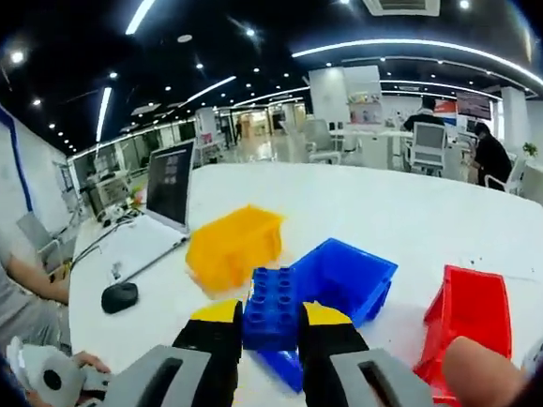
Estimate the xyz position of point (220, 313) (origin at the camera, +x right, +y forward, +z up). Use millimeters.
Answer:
(-24, 83, -53)

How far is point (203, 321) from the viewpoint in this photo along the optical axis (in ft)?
0.241

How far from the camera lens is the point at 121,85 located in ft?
8.539

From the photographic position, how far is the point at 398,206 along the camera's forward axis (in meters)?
0.476

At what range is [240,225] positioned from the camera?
16.18 inches

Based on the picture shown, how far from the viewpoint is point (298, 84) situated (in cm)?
485.8

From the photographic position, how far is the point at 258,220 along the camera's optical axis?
0.402 metres

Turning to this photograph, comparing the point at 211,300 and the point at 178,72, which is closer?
the point at 211,300

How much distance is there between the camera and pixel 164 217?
1.780ft

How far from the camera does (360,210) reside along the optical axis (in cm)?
49.3

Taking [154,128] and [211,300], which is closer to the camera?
[211,300]

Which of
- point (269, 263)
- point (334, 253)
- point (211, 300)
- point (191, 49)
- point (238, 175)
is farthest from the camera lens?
point (191, 49)

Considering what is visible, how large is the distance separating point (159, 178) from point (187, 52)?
10.998 ft

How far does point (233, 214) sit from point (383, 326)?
34.0 cm

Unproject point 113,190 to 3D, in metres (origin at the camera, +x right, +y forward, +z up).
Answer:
(-3.840, 3.708, 0.347)

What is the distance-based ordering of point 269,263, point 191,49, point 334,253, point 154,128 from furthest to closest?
point 154,128, point 191,49, point 269,263, point 334,253

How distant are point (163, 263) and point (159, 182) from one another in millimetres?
301

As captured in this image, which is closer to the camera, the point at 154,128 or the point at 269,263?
the point at 269,263

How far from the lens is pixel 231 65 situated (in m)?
3.455

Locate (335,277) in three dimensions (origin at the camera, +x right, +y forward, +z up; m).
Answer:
(0.092, 0.262, -0.106)

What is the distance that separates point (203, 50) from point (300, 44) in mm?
1803

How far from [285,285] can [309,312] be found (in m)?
0.029

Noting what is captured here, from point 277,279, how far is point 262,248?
22.1 centimetres
